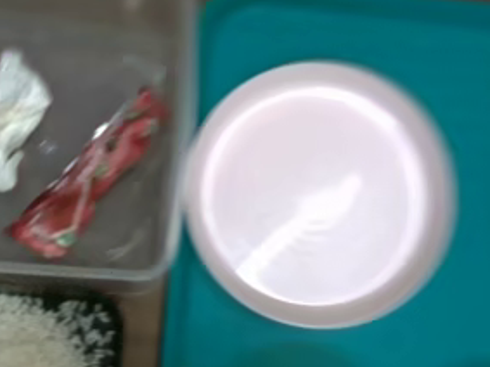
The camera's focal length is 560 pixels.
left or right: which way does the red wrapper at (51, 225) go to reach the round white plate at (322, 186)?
right
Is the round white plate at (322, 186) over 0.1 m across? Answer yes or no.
Yes.
